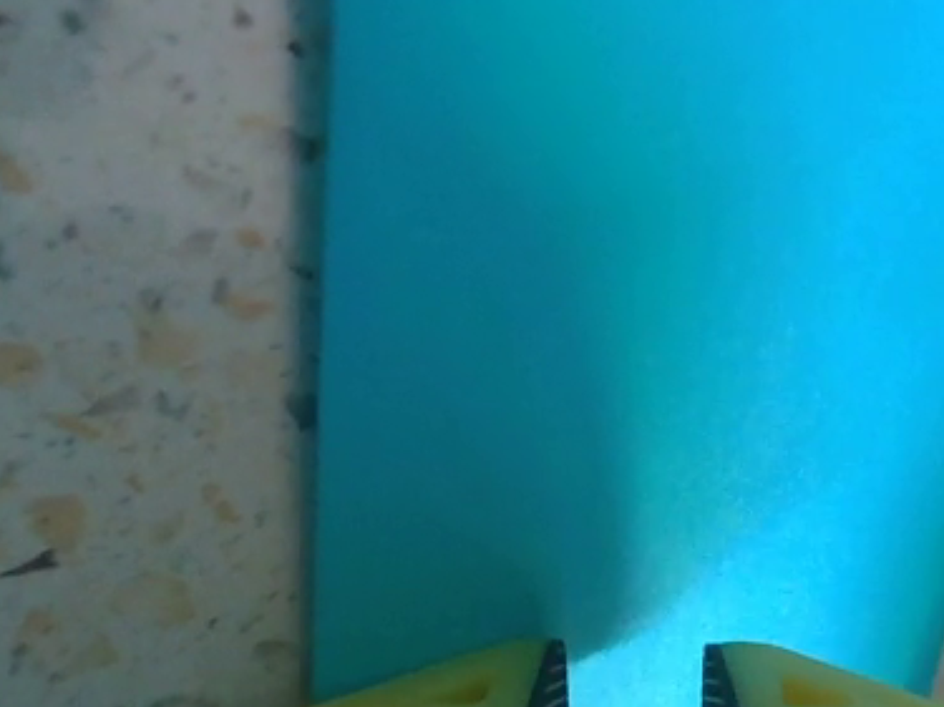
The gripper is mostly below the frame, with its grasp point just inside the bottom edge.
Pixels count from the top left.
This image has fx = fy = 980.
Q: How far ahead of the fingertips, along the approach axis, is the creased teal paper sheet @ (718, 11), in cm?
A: 1.7 cm
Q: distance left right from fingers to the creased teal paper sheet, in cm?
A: right 0.6 cm
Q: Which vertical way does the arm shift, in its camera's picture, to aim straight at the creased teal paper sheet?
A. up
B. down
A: A
